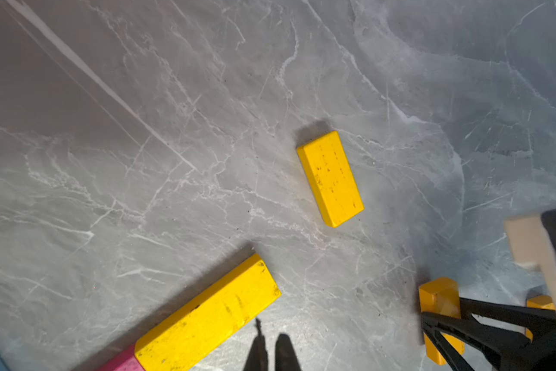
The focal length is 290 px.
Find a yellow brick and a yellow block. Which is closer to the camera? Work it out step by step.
Yellow brick: at (439, 292), depth: about 23.9 cm
Yellow block: at (223, 308), depth: about 18.6 cm
Depths: 18.6 < 23.9
Closer: yellow block
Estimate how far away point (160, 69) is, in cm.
17.9
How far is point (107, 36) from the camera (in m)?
0.169
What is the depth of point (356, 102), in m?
0.225
